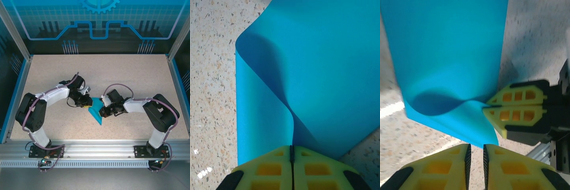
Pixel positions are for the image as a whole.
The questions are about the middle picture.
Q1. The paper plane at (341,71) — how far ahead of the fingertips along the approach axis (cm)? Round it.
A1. Looks like 1 centimetre.

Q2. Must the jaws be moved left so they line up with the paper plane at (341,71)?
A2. No.

